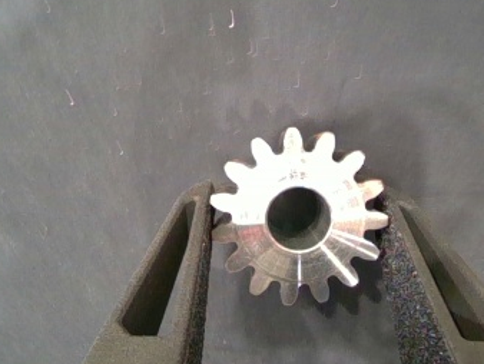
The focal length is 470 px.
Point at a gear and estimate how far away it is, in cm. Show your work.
Pixel: (294, 247)
Edges: (292, 127), (305, 285)
Apparent size = sqrt((305 - 292)^2 + (285 - 127)^2) = 159 px
Actual size: about 3.9 cm
Depth = focal length * actual size / apparent size = 470 * 3.9 / 159 = 11.5 cm
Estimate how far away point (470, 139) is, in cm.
14.1
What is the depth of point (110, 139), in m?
0.146
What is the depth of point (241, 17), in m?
0.140
